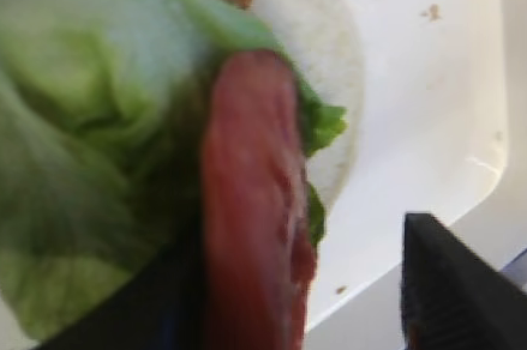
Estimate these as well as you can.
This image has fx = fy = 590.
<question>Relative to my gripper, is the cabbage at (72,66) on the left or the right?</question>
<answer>Left</answer>
